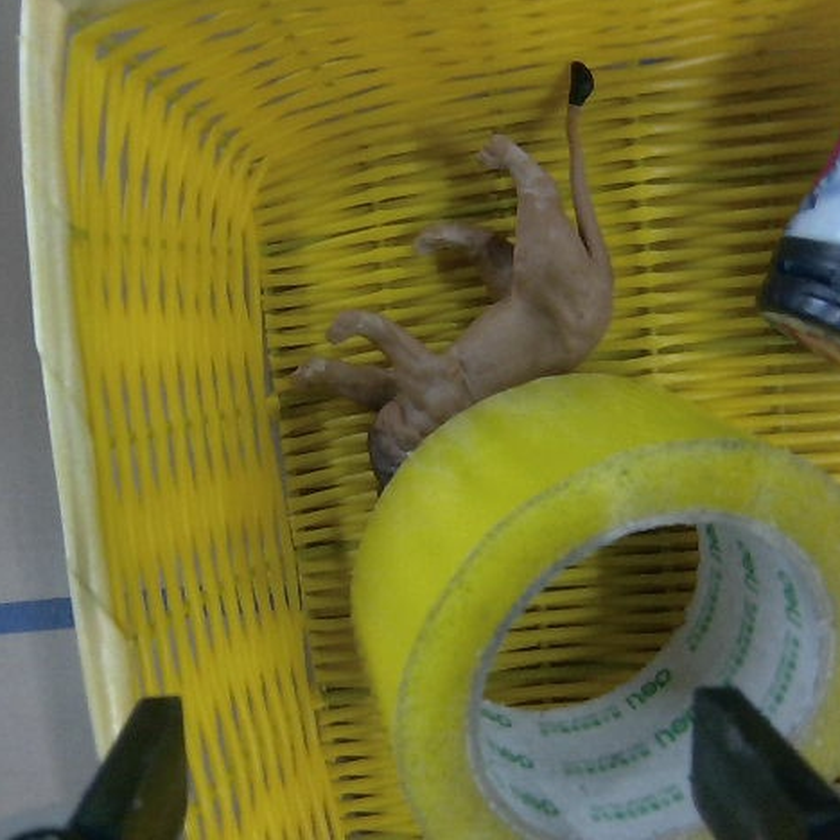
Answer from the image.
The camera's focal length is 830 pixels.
Input: From the jaws, how far left or right is the roll?
Output: About 24 mm to the right, I think.
Input: tell me up or down in the wrist image to point at the roll
Output: Up, toward the roll.
